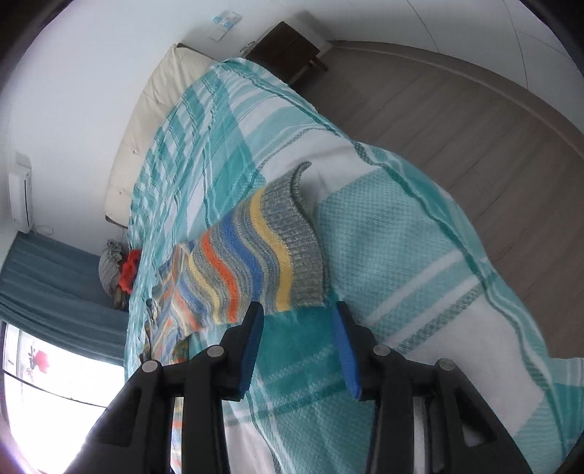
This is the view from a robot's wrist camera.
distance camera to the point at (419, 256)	9.8 centimetres
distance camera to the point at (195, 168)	42.5 centimetres
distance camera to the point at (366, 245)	11.4 centimetres
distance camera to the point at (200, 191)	33.3 centimetres
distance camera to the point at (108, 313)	163.3 centimetres
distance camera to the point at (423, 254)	9.8 centimetres
